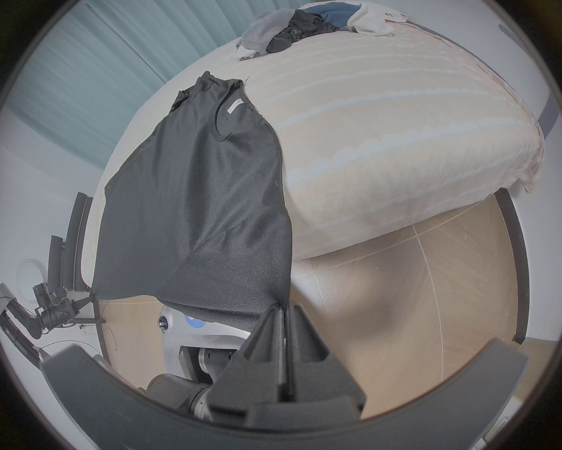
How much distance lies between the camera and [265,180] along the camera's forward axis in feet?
0.487

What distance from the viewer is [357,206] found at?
160 mm

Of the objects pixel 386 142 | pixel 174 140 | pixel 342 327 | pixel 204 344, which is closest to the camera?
pixel 386 142

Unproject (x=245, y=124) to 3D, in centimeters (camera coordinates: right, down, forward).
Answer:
(-4.8, -13.6, 18.0)

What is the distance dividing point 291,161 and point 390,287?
0.511m

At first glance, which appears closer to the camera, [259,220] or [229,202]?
[259,220]

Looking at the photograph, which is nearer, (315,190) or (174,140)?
(315,190)

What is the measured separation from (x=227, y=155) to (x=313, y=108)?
0.414 ft

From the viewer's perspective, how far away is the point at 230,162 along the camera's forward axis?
176mm

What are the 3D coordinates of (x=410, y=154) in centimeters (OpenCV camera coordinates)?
(14.0, -7.6, 12.3)

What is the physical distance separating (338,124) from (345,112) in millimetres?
25

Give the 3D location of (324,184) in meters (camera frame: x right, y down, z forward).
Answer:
(0.044, -0.041, 0.145)

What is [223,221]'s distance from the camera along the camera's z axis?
6.39 inches

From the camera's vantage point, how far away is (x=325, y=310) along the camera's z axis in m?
0.472

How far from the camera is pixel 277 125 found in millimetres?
173

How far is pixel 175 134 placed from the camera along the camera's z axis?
9.33 inches

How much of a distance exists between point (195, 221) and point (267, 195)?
10.2 cm

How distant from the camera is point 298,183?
0.487 feet

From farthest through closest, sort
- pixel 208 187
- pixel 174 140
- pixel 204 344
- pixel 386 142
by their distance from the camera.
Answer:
pixel 204 344 → pixel 174 140 → pixel 208 187 → pixel 386 142

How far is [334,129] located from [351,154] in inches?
1.47

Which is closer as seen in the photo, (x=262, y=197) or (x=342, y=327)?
(x=262, y=197)

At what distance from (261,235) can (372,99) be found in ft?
0.718

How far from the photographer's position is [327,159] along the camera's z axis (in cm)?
14.2
